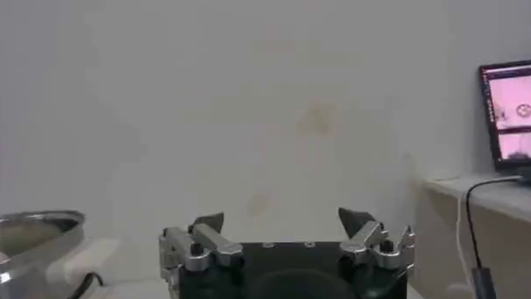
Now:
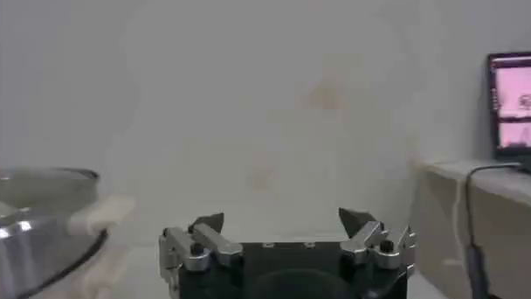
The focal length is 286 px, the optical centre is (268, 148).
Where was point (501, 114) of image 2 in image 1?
[499, 126]
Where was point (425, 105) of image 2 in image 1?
[420, 121]
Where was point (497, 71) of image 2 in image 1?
[490, 82]
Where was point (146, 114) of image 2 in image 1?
[140, 147]
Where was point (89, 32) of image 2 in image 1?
[83, 71]
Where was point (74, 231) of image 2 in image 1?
[52, 280]
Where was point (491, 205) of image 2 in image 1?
[497, 220]
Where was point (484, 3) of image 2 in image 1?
[470, 18]
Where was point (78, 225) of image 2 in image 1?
[55, 275]
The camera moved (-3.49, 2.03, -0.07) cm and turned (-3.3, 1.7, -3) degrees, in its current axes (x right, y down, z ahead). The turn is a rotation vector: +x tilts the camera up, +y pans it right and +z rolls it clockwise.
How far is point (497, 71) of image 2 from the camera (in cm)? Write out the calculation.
Match in image 1: (490, 82)
Lens distortion: small
With the camera's turn undone = (490, 82) rotated by (3.3, -1.7, 3) degrees = (483, 78)
Parallax in x = 483 − 497 = -14 px
Pixels from centre = 483 − 268 = 215 px
Depth = (focal length × move right − pixels from centre × move ahead) / parallax = (286 × (-3.49) − 215 × (-0.07)) / (-14) = (-998.14 − (-15.05)) / (-14) = -983.09 / (-14) = 70.2 cm
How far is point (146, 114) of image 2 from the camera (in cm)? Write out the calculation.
Match in image 1: (140, 147)
Lens distortion: small
With the camera's turn undone = (140, 147) rotated by (3.3, -1.7, 3) degrees = (130, 123)
Parallax in x = 130 − 146 = -16 px
Pixels from centre = 130 − 268 = -138 px
Depth = (focal length × move right − pixels from centre × move ahead) / parallax = (286 × (-3.49) − (-138) × (-0.07)) / (-16) = (-998.14 − 9.66) / (-16) = -1007.8 / (-16) = 63.0 cm
